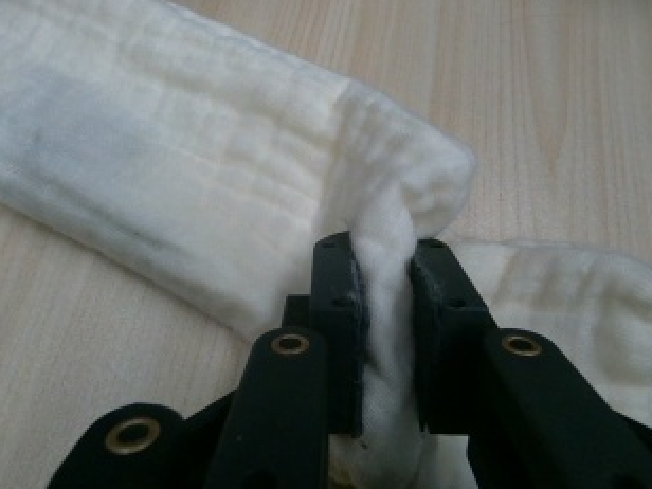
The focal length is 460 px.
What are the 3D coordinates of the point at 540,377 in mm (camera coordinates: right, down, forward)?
(29, 18, 62)

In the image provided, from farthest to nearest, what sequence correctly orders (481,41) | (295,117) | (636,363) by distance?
(481,41)
(295,117)
(636,363)

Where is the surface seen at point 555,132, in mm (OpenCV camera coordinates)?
(74, -36, 146)

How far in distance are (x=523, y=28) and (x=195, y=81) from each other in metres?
0.120

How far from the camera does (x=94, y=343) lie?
107 millimetres

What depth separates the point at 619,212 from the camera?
0.135 m

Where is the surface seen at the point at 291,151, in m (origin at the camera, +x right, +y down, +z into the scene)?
(-0.009, -0.023, 0.115)

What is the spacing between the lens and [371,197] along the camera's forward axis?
0.107 metres

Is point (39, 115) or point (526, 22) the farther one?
point (526, 22)

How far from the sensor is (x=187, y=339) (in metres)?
0.107

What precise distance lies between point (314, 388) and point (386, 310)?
3.5cm

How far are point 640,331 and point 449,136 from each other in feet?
0.232

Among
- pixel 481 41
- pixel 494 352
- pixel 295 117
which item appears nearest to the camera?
pixel 494 352

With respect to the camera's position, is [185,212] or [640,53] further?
[640,53]

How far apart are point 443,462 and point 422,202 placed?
0.185 ft

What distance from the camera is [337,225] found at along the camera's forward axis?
104 millimetres

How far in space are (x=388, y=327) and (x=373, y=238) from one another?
2.0 cm

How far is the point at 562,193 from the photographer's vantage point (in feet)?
0.446

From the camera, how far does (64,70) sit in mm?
122

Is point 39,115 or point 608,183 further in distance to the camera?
point 608,183

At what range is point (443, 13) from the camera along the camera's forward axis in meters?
0.164

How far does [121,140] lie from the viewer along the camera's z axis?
11.0 centimetres

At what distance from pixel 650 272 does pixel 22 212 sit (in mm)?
139
